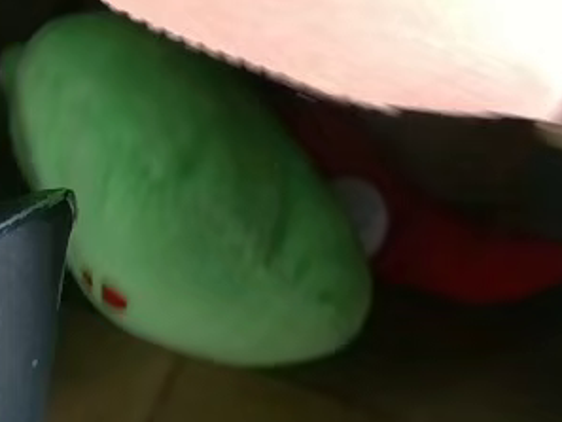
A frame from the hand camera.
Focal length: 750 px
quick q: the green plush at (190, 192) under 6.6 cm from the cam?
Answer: No
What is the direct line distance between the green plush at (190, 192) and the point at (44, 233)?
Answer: 5.8 cm
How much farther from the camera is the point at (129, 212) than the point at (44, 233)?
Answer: 5.6 cm
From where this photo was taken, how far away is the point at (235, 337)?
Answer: 15.6 cm
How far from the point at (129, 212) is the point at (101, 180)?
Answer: 0.9 cm
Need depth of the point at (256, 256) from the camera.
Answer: 15.3 cm
